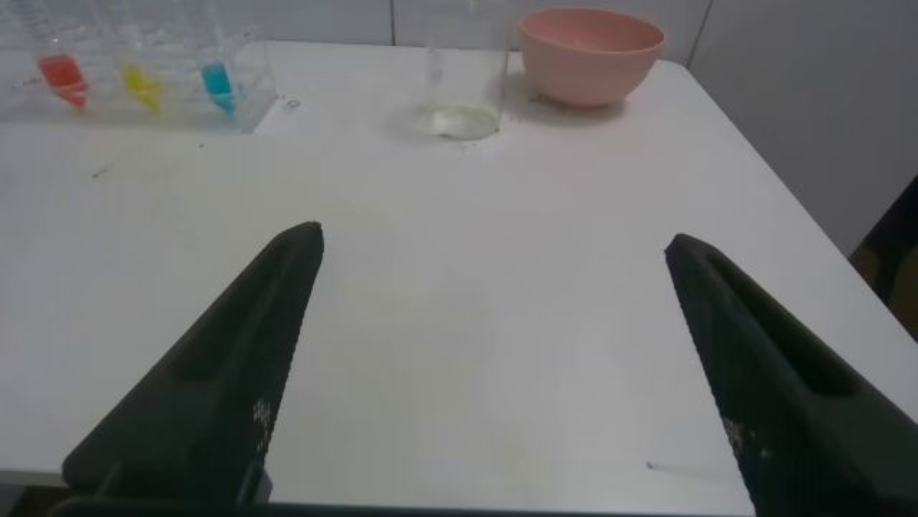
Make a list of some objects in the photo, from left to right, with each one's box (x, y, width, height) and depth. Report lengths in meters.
1. tube with red liquid: [7, 0, 82, 109]; 0.418 m
2. tube with yellow liquid: [90, 0, 74, 113]; 0.403 m
3. tube with blue liquid: [175, 0, 62, 115]; 0.392 m
4. clear glass cup: [426, 0, 85, 139]; 0.400 m
5. pink bowl: [519, 7, 147, 101]; 0.427 m

